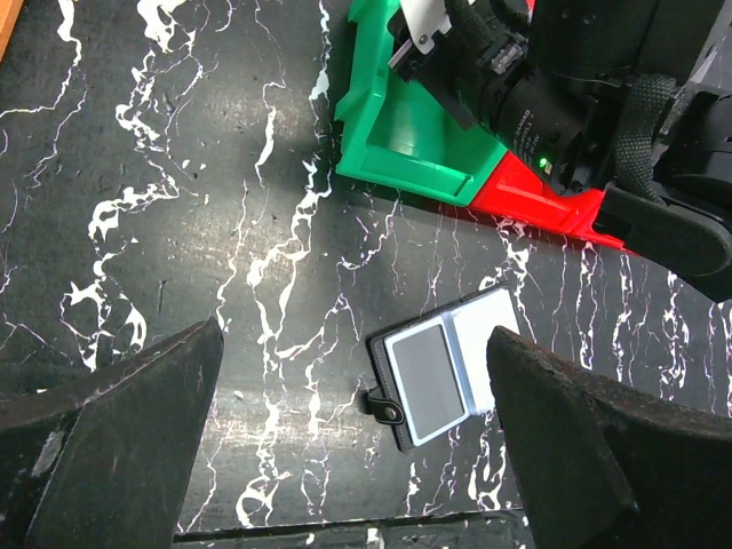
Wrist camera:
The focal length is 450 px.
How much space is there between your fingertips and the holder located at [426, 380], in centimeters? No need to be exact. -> From the end effector fingertips to the holder located at [426, 380] it is 25 centimetres.
